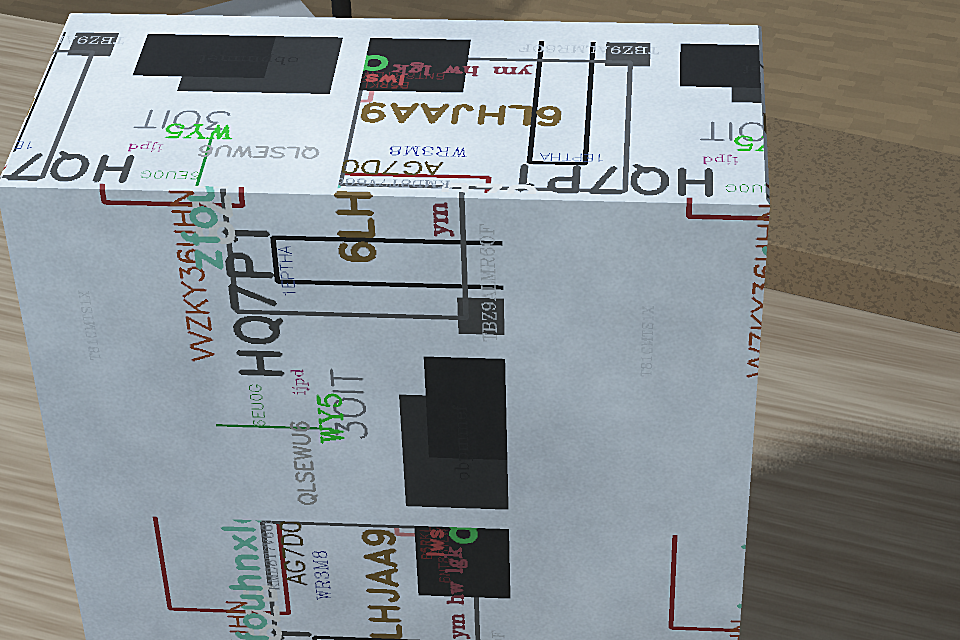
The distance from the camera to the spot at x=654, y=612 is 50 cm.
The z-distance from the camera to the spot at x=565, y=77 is 46 cm.
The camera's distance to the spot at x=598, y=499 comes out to 48 cm.
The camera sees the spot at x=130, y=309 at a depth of 46 cm.
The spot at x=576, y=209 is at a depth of 43 cm.
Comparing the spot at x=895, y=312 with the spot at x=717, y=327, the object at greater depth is the spot at x=895, y=312.
